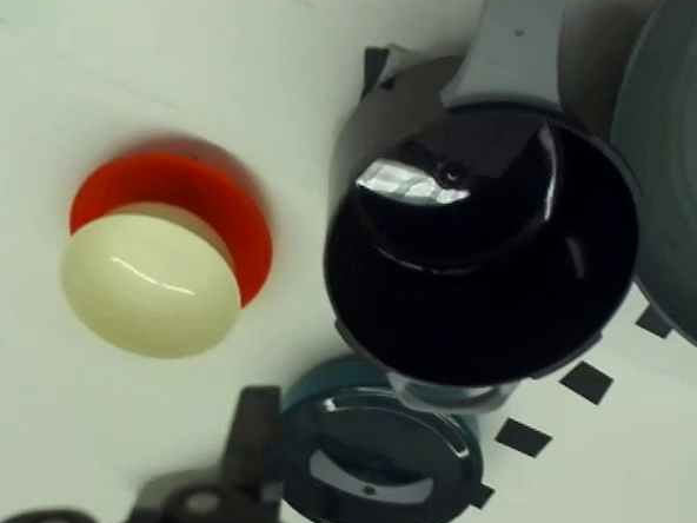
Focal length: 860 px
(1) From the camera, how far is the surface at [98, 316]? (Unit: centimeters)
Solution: 40.2 cm.
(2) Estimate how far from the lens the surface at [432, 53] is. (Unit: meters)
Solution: 0.361 m.
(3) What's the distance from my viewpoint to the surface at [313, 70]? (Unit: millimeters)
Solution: 371 mm.
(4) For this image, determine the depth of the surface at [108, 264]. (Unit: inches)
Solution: 15.2 in.
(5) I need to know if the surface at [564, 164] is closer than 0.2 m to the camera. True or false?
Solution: False.
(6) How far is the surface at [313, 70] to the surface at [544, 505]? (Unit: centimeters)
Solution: 28.2 cm.
